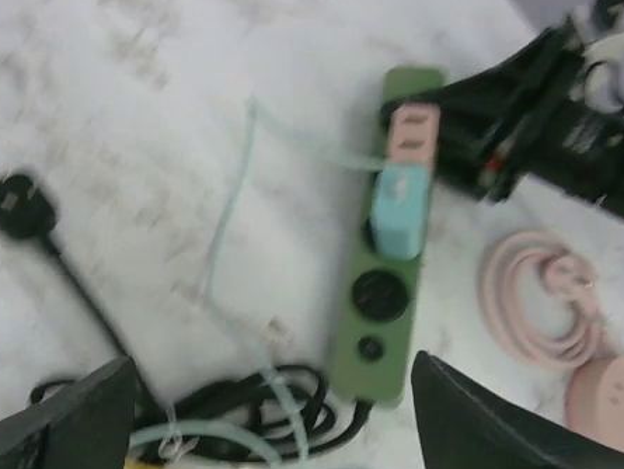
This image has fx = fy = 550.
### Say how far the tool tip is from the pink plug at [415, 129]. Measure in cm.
23.7 centimetres

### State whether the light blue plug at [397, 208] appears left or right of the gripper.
right

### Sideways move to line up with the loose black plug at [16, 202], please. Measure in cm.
left by 14.7 centimetres

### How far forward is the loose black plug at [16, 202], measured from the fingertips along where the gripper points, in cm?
15.9 centimetres

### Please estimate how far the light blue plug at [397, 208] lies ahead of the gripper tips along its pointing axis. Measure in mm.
160 millimetres

